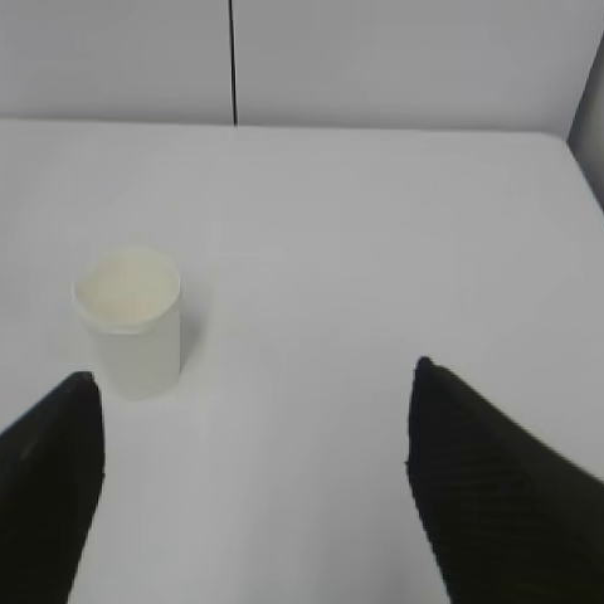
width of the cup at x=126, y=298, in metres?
A grasp on the cup at x=126, y=298 requires a jaw opening of about 0.060 metres.
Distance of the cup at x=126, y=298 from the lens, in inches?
The cup at x=126, y=298 lies at roughly 17.6 inches from the camera.
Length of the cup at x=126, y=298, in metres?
In the real world, the longest dimension of the cup at x=126, y=298 is about 0.104 metres.
